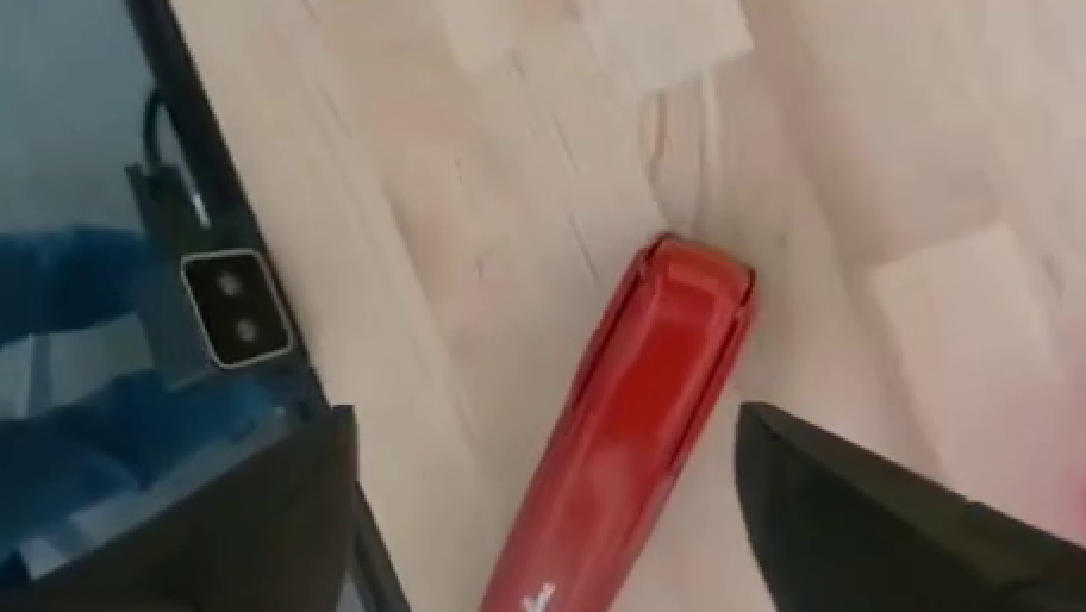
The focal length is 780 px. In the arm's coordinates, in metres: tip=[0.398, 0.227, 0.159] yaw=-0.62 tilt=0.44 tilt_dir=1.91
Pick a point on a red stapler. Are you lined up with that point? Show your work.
Red stapler: pixel (663, 351)
Going straight down, the gripper lands at: (669, 328)
Gap right in the image ≈ -0.002 m
Gap up in the image ≈ -0.006 m
Image right, in the arm's axes = (cos(yaw), sin(yaw)) = (cos(-0.62), sin(-0.62)) = (0.814, -0.581)
Image up, in the arm's axes = (-sin(yaw), cos(yaw)) = (0.581, 0.814)
Move = gap right × image right + gap up × image up = -0.002 × (0.814, -0.581) + (-0.006) × (0.581, 0.814) = (-0.005, -0.004) m
Target = tip + move = (0.398, 0.227) + (-0.005, -0.004) = (0.393, 0.223) m
Distance to move = √((-0.005)² + (-0.004)²) = 0.006 m
Lined up (within 0.02 m)? 0.006 < 0.02, so yes
